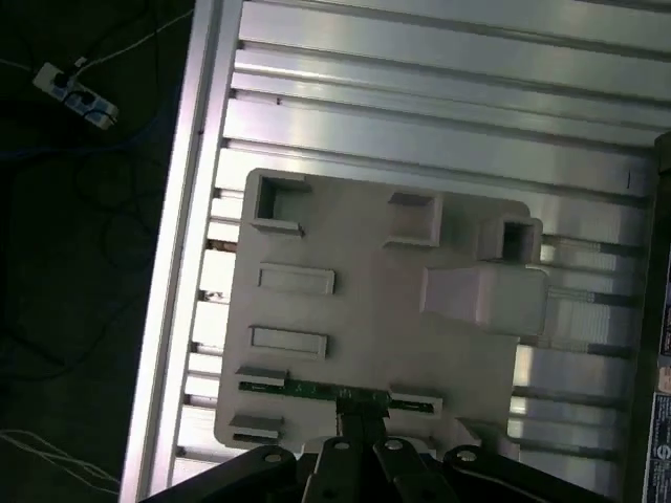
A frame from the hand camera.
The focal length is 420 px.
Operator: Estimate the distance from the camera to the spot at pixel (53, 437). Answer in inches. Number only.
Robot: 44.4
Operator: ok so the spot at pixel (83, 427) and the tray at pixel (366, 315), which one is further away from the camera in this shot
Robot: spot at pixel (83, 427)
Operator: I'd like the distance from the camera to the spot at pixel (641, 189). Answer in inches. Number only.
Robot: 12.7
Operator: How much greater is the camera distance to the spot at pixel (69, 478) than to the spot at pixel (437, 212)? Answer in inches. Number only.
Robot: 33.5
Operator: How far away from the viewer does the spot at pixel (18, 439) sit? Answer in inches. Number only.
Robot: 44.3
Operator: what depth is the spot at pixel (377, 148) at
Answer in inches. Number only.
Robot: 12.7
